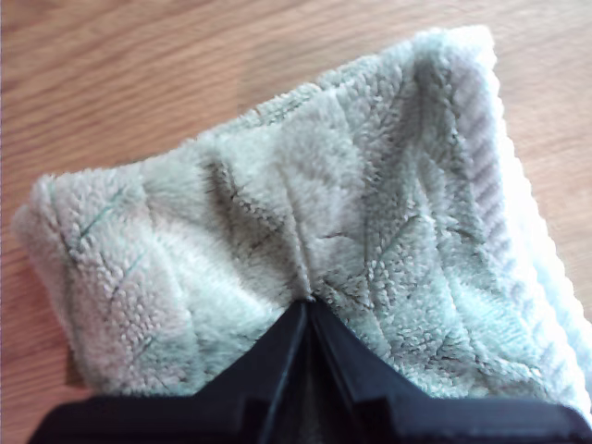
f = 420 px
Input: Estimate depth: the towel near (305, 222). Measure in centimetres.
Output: Maybe 12.8 centimetres.
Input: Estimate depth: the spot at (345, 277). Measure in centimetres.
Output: Maybe 12.7 centimetres.
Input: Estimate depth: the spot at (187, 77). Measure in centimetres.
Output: Maybe 13.0 centimetres.
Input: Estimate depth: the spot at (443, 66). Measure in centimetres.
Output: Maybe 12.0 centimetres.
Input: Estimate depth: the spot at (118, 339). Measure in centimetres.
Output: Maybe 12.5 centimetres.
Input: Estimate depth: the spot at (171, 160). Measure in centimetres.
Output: Maybe 12.8 centimetres.
